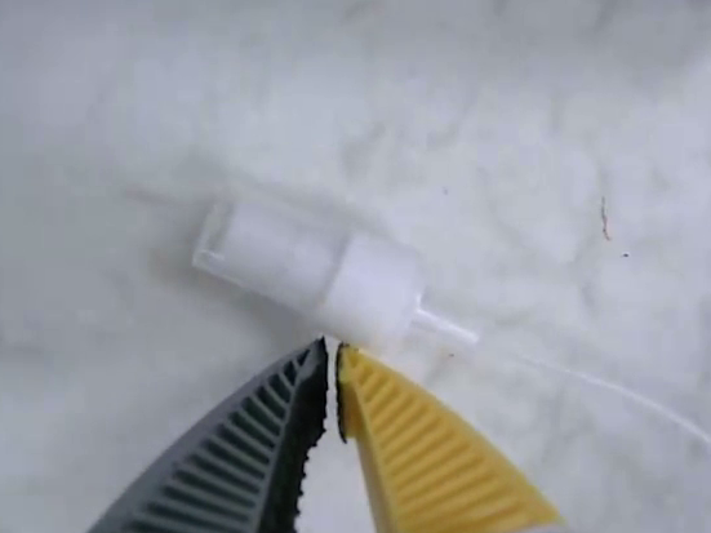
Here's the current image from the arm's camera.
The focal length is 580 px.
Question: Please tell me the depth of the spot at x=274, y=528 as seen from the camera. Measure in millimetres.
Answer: about 88 millimetres

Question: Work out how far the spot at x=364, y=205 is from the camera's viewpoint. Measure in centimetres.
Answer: about 13.7 centimetres

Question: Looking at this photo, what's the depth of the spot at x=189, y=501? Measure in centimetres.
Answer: about 8.7 centimetres

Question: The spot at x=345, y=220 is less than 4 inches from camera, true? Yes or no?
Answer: no

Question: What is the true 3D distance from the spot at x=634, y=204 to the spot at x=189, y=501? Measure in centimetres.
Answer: about 12.4 centimetres

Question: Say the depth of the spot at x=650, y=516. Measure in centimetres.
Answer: about 16.1 centimetres

